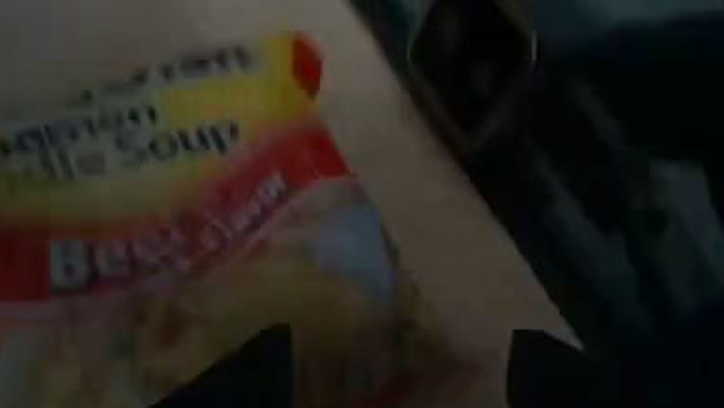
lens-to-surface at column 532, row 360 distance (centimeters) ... 9
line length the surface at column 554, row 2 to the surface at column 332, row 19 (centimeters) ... 8
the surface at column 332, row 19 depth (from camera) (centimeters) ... 22
